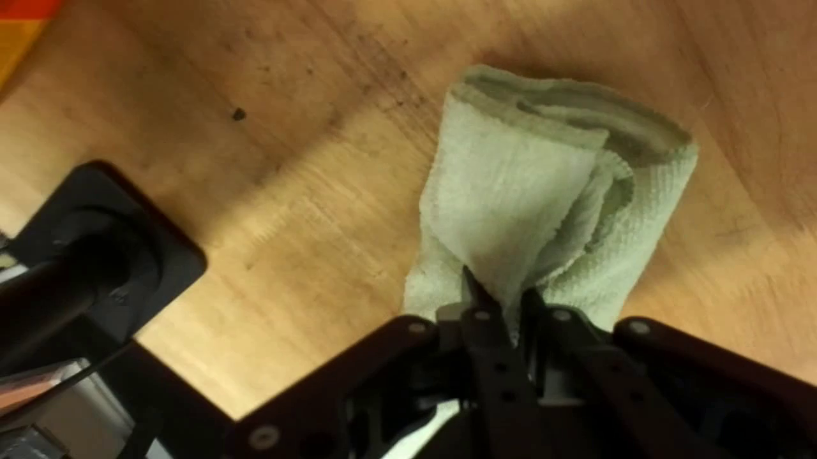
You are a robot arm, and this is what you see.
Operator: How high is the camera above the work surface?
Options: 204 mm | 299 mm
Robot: 204 mm
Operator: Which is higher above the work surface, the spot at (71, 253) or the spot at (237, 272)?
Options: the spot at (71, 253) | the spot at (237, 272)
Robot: the spot at (71, 253)
